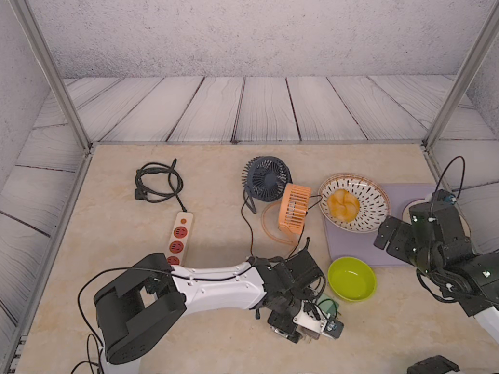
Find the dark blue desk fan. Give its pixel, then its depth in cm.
(265, 178), 101.9 cm
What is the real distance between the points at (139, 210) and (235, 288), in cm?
57.8
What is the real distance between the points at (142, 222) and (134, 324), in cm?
60.5
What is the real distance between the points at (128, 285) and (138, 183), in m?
0.603
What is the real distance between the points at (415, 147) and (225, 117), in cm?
64.9
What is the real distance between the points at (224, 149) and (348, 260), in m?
0.542
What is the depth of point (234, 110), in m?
1.168
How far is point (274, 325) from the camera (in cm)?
75.4
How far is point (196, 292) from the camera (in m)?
0.499
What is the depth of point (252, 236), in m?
0.998
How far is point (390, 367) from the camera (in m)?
0.794
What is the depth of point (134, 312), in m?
0.480
